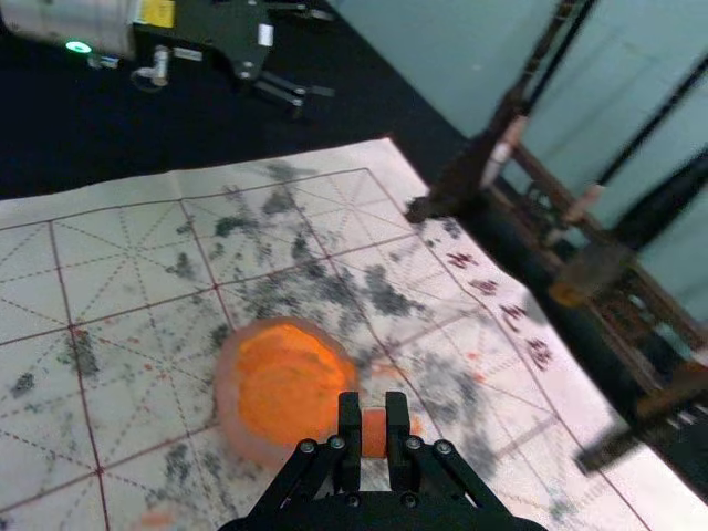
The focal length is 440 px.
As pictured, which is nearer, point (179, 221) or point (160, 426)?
point (160, 426)

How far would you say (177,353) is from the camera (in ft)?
0.968

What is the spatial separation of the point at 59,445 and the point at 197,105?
1.165ft

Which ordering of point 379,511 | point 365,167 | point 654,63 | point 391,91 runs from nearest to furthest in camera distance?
point 379,511 → point 654,63 → point 365,167 → point 391,91

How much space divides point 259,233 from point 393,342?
148mm

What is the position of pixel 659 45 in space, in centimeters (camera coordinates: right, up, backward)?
(25.6, 18.3, -35.9)

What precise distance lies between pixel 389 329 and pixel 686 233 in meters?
0.270

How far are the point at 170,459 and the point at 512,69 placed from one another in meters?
0.489

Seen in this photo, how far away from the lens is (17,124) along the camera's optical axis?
39.1cm

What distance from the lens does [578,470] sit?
0.989ft

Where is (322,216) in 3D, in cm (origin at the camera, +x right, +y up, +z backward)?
(-2.7, 4.6, -40.9)

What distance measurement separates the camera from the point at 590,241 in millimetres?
291

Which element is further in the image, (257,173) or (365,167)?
(365,167)

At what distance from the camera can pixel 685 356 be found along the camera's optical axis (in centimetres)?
37.9

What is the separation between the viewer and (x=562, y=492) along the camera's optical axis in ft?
0.948

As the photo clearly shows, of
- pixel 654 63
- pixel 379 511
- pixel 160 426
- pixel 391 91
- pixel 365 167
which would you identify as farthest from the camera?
pixel 391 91

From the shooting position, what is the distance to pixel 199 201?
385mm

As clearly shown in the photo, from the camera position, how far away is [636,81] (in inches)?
14.89

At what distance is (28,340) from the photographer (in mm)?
278

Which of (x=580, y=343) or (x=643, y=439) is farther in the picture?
(x=580, y=343)

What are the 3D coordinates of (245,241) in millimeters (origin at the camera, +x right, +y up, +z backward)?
(-90, 20, -370)

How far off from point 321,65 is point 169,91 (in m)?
0.211

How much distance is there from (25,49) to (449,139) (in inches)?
18.89
